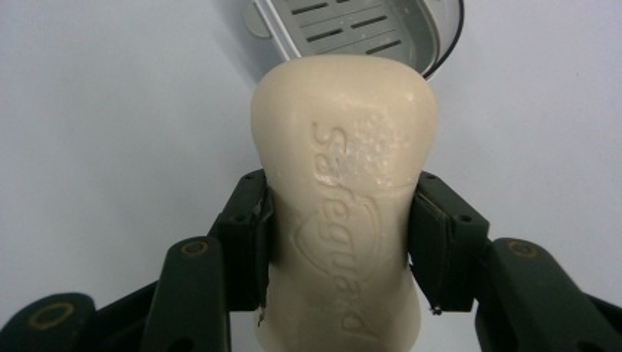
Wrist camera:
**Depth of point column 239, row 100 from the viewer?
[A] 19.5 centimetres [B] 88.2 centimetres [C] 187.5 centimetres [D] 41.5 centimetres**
[A] 19.5 centimetres

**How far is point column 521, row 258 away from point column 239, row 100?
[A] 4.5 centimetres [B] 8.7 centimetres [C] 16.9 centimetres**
[C] 16.9 centimetres

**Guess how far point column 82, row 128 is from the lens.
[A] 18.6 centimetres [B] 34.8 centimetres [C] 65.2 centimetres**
[A] 18.6 centimetres

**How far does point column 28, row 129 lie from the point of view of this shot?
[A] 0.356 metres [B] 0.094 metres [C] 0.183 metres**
[C] 0.183 metres

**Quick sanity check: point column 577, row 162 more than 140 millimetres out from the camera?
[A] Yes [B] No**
[A] Yes

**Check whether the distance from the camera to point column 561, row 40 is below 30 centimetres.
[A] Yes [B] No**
[A] Yes

